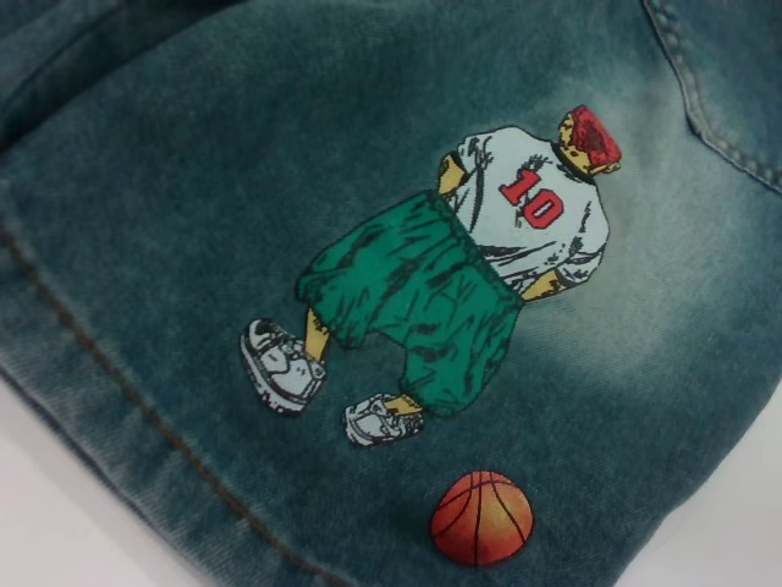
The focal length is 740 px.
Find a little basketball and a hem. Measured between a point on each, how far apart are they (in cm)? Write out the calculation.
Little basketball: at (483, 517), depth ~ 20.8 cm
Hem: at (116, 391), depth ~ 17.4 cm
Offset across the image ~ 9.8 cm
Depth offset = 20.8 - 17.4 = 3.4 cm
Distance = sqrt(offset across the image**2 + depth offset**2) = sqrt(9.8**2 + 3.4**2) = 10.4 cm
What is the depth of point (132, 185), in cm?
18.1
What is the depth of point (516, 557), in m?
0.209
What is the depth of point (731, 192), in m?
0.304
